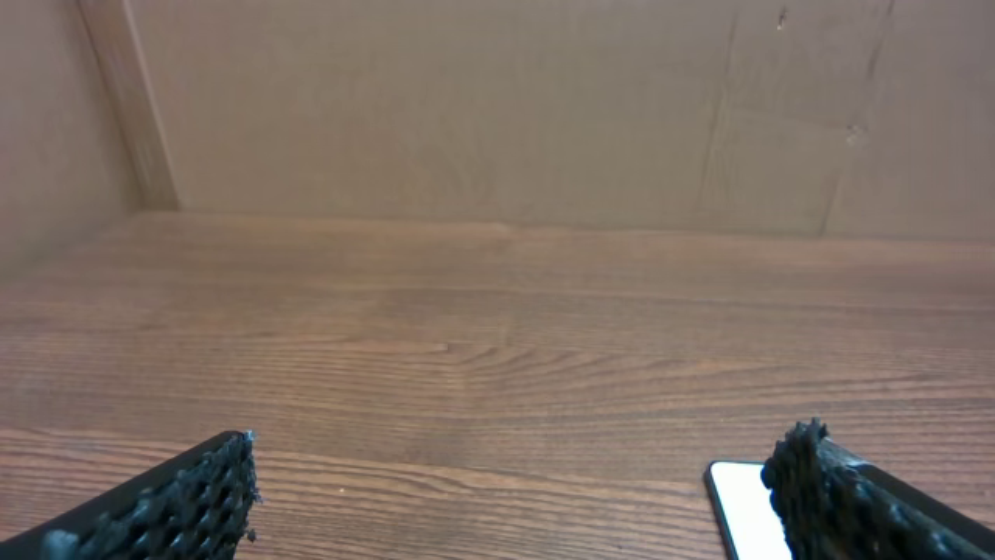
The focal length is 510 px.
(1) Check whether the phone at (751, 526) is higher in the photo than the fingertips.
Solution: No.
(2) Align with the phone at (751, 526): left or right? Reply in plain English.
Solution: The side of the gripper that the phone at (751, 526) is on is the right.
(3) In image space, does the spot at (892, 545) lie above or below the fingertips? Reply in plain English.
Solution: In the photo, the spot at (892, 545) is below the fingertips.
